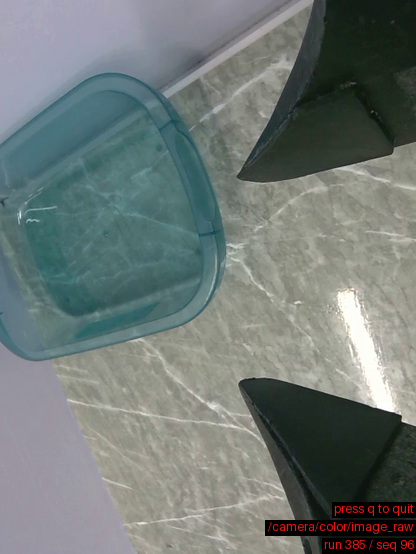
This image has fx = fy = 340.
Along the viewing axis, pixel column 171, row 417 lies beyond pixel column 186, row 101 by 11 cm.
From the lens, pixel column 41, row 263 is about 52 cm away.
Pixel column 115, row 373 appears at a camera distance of 51 cm.
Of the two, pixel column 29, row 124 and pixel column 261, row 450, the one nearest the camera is pixel column 29, row 124.
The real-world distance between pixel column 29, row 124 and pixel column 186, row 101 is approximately 17 cm.
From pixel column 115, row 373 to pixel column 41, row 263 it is 20 cm.
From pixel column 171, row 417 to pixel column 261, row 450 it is 13 cm.
